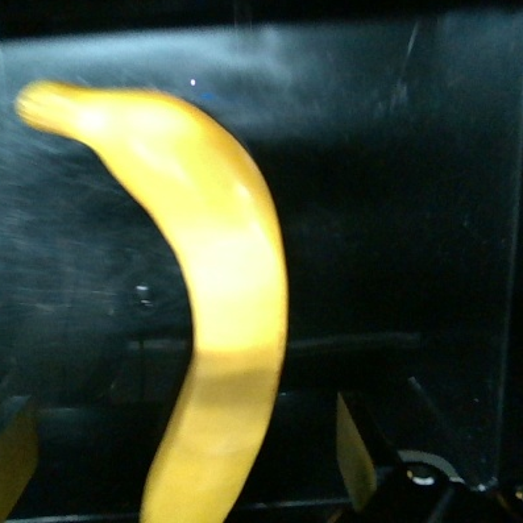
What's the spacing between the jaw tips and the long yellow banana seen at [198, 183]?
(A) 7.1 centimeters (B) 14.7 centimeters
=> A
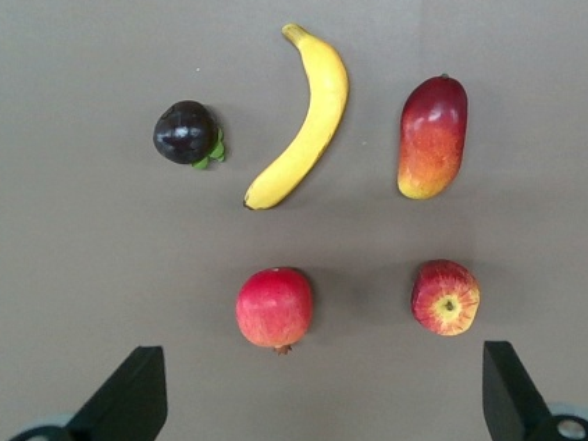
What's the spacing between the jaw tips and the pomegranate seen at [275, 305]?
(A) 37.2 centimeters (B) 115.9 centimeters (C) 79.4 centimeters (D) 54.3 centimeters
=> A
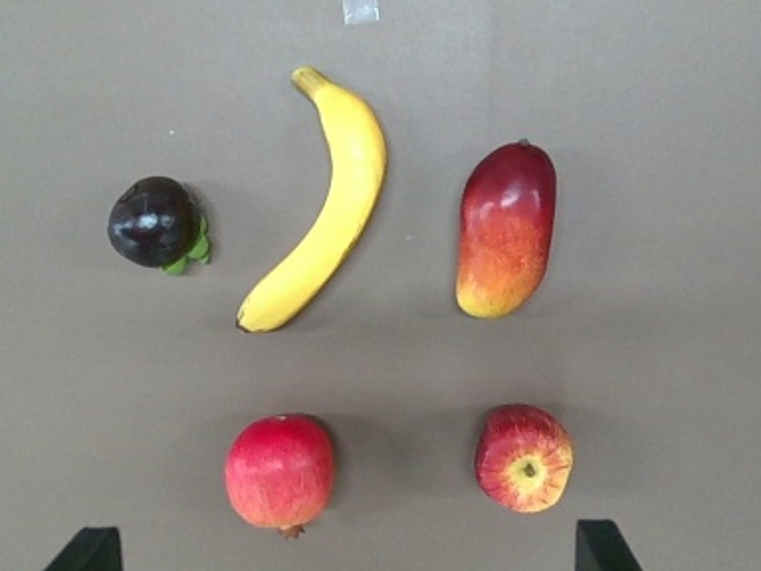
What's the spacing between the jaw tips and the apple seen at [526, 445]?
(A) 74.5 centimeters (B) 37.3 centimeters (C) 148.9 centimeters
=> B
